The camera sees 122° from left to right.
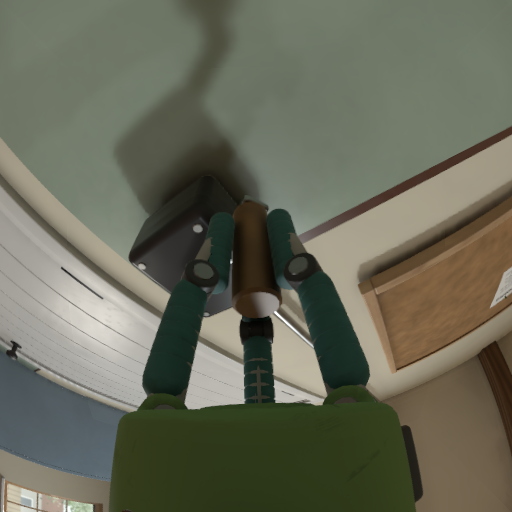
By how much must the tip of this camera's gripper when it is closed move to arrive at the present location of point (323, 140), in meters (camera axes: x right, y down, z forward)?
(0.068, -0.107, 0.081)

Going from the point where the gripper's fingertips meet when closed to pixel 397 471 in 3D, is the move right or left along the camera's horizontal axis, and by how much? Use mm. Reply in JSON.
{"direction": "right", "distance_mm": 30}

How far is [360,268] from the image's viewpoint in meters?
0.339

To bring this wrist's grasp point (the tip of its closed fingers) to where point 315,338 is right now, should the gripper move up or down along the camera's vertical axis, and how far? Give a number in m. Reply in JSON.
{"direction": "down", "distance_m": 0.031}

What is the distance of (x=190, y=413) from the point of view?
0.113 feet

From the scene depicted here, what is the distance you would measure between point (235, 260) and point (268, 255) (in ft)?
0.051

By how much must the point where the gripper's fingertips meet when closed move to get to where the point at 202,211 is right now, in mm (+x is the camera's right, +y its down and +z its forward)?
(-37, -27, 44)

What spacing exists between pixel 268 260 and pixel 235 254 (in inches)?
0.68

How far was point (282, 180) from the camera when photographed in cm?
24.0

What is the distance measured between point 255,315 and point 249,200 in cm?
7.3

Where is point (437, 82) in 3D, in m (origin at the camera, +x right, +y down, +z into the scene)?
(0.193, -0.184, 0.156)

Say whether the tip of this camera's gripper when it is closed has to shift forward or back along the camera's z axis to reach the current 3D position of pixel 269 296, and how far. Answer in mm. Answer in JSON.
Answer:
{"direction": "back", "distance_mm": 33}

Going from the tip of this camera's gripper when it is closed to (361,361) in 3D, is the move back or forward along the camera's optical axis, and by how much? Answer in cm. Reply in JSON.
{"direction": "back", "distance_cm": 7.3}

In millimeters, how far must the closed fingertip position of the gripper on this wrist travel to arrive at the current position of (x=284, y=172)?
134

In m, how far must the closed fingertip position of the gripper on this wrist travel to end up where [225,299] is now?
0.125

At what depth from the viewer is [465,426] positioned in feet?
2.633

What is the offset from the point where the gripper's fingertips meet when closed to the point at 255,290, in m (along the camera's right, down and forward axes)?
(0.002, 0.019, -0.035)

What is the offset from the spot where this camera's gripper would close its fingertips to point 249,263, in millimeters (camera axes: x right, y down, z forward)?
(-1, 9, -25)

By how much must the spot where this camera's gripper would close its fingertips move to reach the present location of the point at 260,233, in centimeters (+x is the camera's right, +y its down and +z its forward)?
(0.4, -0.6, -0.8)

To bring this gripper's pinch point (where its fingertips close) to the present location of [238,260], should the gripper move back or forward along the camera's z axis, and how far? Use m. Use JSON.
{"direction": "back", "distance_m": 0.020}
